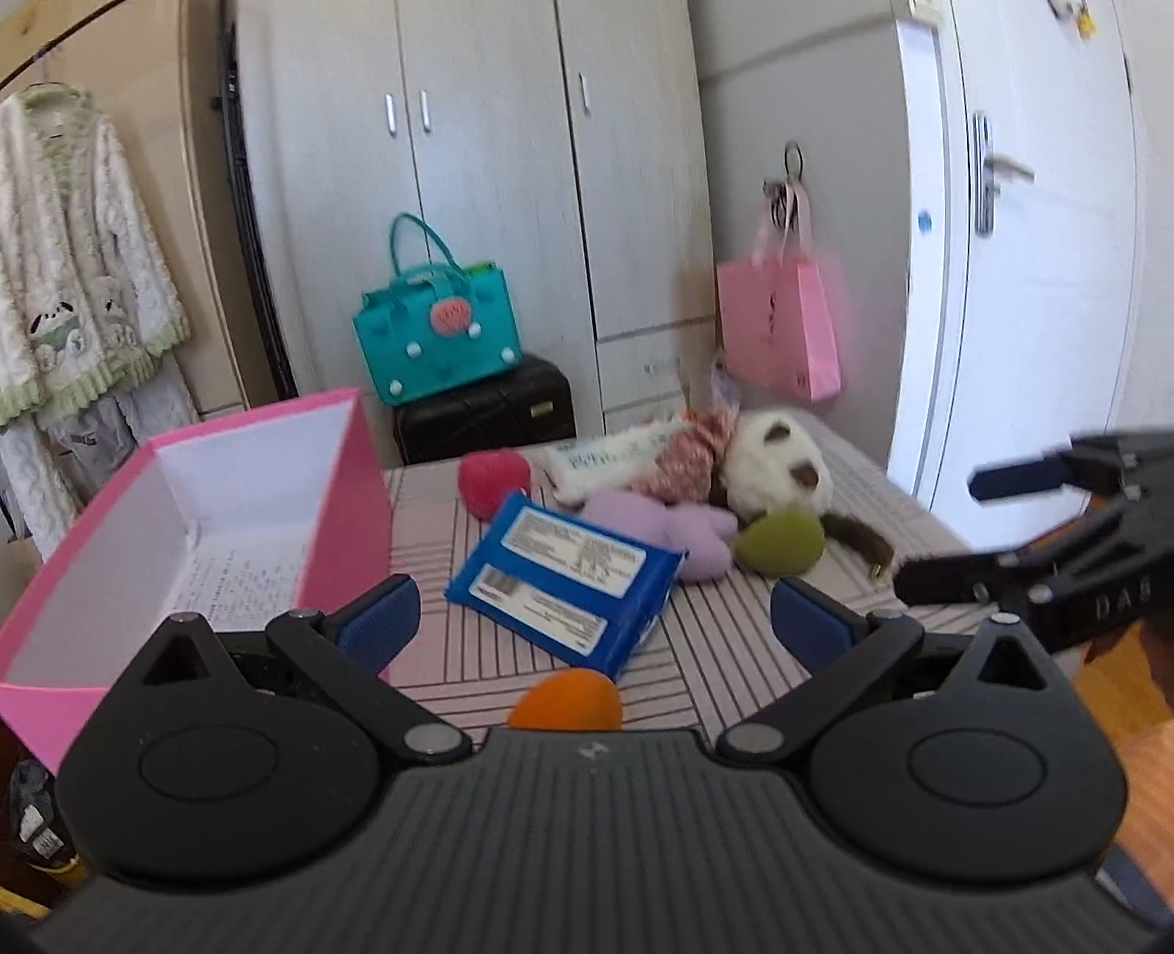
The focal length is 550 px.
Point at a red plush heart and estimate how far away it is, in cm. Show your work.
Pixel: (491, 475)
Opposite edges: (458, 485), (530, 485)
Apparent span = 530 - 458 = 72 px
True span ≈ 5.5 cm
Depth = focal length · true span / apparent span = 550 · 5.5 / 72 = 42.0 cm
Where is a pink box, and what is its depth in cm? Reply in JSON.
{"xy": [246, 518], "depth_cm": 39.4}
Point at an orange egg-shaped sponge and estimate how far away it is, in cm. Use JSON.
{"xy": [572, 700], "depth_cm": 22.3}
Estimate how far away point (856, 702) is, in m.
0.066
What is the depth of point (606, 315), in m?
1.266
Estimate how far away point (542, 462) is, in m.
0.463
